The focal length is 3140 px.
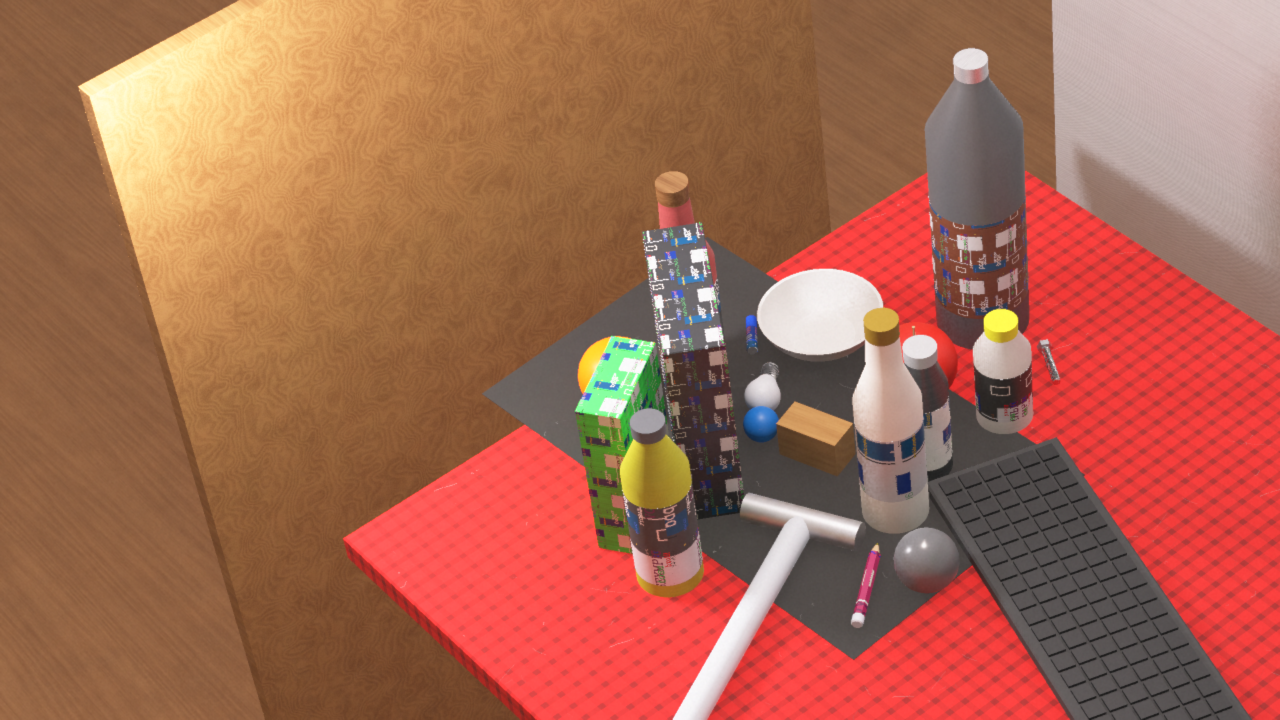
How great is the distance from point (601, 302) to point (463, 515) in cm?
54.1

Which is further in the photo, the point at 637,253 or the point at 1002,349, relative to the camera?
the point at 637,253

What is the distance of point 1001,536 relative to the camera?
2743 mm

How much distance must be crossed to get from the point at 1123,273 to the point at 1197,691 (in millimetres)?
535

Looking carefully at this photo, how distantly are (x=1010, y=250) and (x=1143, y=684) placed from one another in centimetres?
45.8

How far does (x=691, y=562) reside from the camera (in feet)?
8.993

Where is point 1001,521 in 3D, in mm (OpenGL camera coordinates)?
(317, -142, -2756)

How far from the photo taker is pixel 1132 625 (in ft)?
8.708

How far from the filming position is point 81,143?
469.0 cm

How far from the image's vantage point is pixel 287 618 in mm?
3280

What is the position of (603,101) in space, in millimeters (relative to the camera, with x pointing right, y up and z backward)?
(-37, 262, -3190)

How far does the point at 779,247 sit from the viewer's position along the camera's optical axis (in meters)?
3.492

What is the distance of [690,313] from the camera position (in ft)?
8.902

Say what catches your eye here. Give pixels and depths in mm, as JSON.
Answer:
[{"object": "box", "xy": [695, 365], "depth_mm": 2692}]

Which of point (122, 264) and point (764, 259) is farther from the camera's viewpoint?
point (122, 264)

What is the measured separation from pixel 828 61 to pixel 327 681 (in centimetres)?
161.0

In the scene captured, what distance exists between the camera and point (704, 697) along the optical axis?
8.656ft

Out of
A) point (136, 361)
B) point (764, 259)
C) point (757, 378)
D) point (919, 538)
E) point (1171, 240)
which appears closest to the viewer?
point (919, 538)
